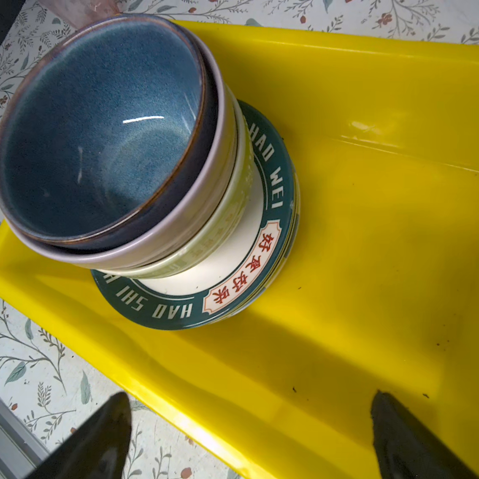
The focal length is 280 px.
Q1. If this photo were rotated a quarter turn anticlockwise, which part would the yellow plastic bin at [433, 263] end up in, top or bottom?
A1. Top

Q2. If the goal is to get the yellow plastic bin at [433, 263] farther from the photo's vertical midline, should I tap its right or left side?
A2. Left

